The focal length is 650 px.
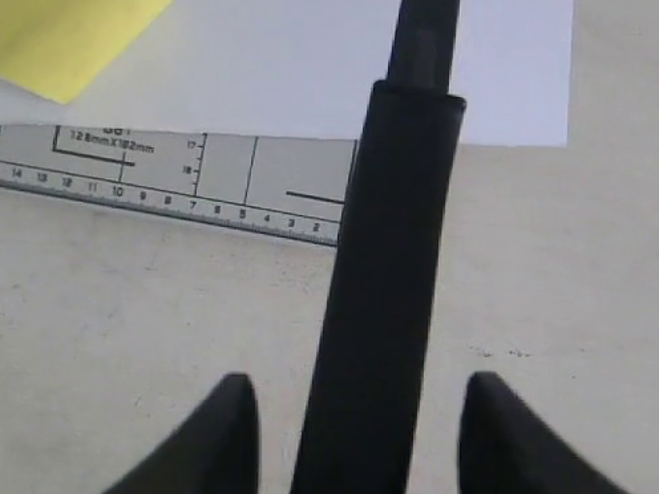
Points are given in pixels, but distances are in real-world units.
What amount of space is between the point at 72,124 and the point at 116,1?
0.055 m

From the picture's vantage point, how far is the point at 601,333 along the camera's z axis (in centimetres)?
29.5

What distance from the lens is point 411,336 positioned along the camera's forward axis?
0.095 metres

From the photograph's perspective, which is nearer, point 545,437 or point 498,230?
point 545,437

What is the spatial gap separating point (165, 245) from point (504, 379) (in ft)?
0.550

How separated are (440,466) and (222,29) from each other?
0.697 feet

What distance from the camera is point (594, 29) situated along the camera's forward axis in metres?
0.295

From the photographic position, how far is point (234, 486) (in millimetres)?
96

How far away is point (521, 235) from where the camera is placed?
0.975 ft

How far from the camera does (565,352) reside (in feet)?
0.972

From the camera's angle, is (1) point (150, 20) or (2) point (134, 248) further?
(2) point (134, 248)

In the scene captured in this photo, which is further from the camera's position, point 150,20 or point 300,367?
point 300,367

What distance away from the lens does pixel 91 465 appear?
309 millimetres

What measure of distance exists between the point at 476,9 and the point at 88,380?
24.5 cm

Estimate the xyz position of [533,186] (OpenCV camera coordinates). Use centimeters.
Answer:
(9.4, -2.8, 29.7)

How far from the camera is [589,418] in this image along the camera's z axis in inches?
11.64

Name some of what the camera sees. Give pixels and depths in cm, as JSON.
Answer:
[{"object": "handle", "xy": [374, 353], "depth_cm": 9.4}]

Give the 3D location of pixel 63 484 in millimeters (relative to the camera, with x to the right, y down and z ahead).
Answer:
(-121, 108, 310)
